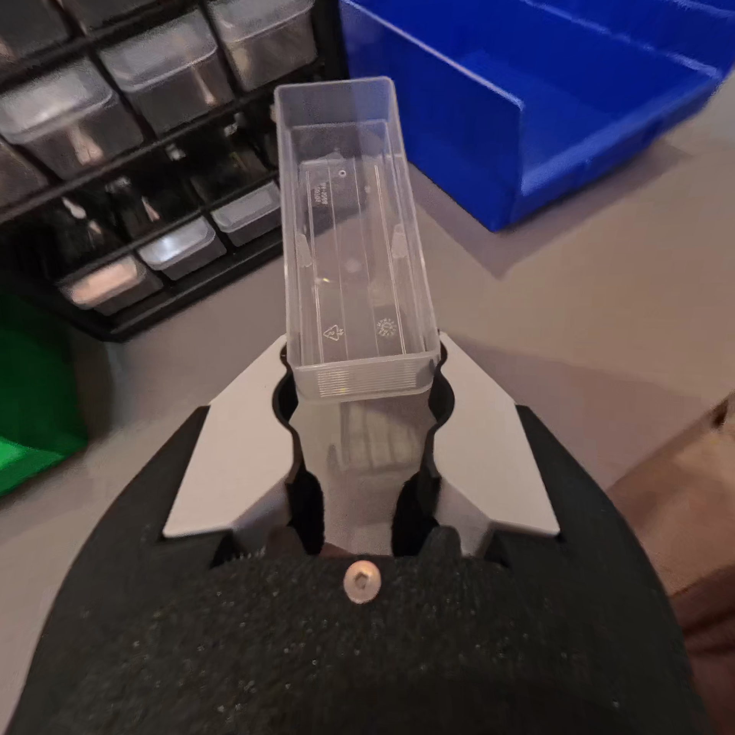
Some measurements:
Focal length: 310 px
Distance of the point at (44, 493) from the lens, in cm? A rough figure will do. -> 22
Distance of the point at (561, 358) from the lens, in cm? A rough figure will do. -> 22
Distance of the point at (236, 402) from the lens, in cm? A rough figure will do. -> 9
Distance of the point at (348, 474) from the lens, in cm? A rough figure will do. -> 21
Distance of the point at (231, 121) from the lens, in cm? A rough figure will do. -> 20
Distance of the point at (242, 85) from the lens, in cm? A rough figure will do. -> 19
